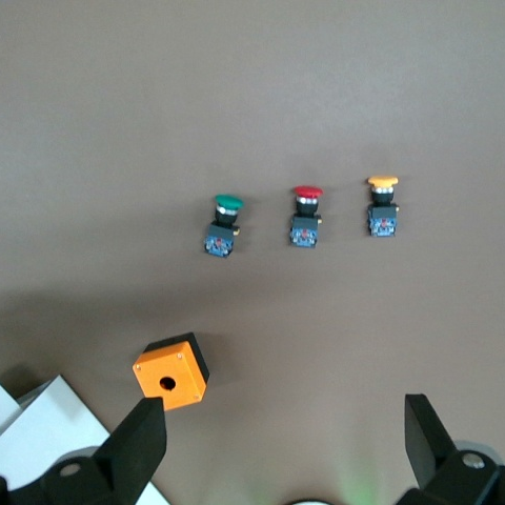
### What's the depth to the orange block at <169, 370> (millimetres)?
Around 541 millimetres

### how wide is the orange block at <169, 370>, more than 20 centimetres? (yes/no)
No

